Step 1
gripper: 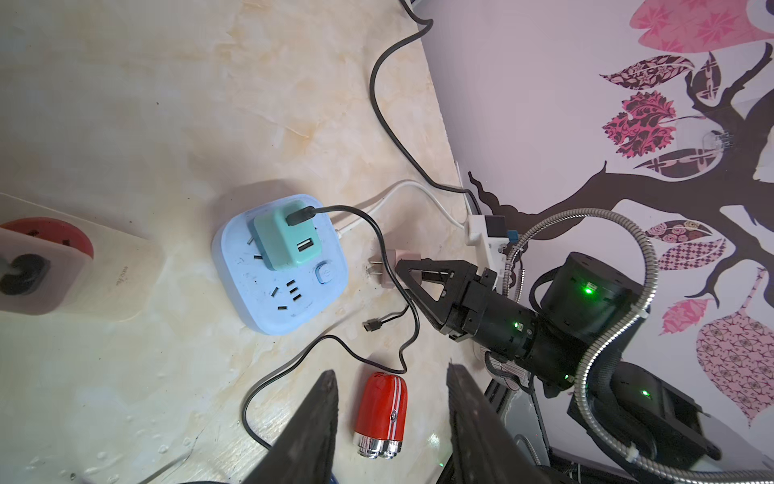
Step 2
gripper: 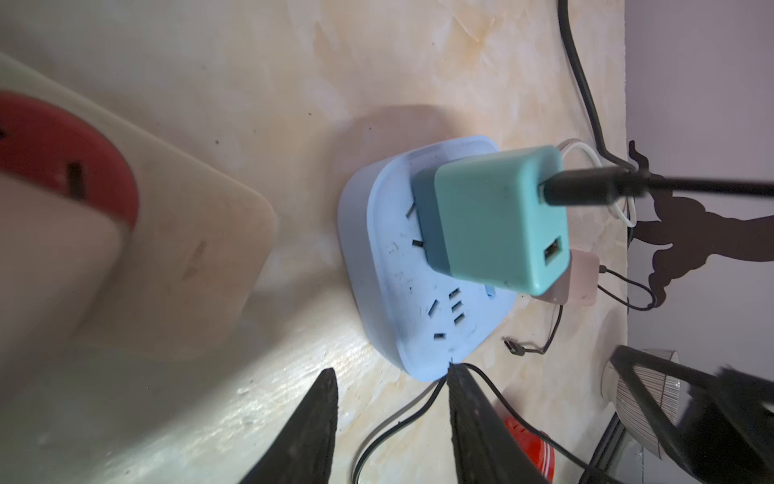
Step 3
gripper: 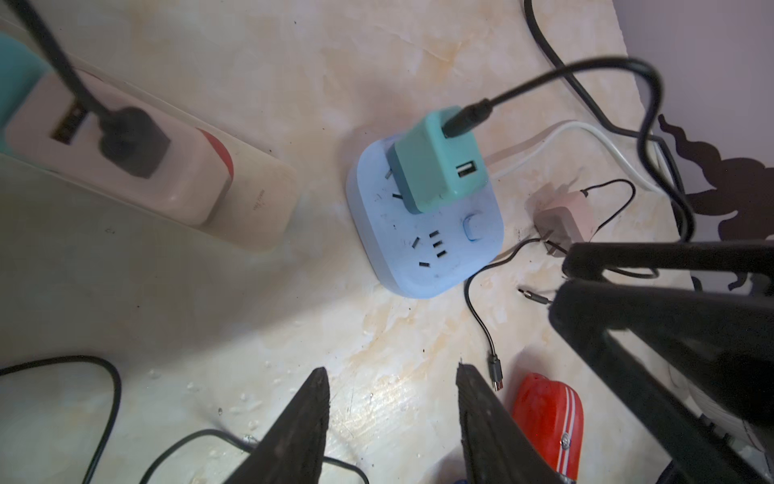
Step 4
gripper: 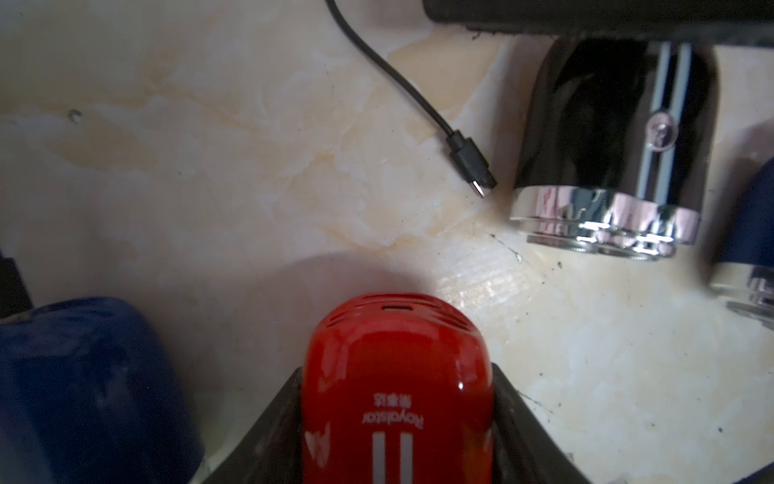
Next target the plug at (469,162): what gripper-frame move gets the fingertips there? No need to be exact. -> right 3 cm, up 7 cm, forward 3 cm
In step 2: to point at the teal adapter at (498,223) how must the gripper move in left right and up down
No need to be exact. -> right 3 cm, up 5 cm
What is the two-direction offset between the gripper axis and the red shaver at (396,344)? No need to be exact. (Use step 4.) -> right 0 cm, up 4 cm
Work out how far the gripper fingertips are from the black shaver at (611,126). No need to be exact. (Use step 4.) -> 10 cm
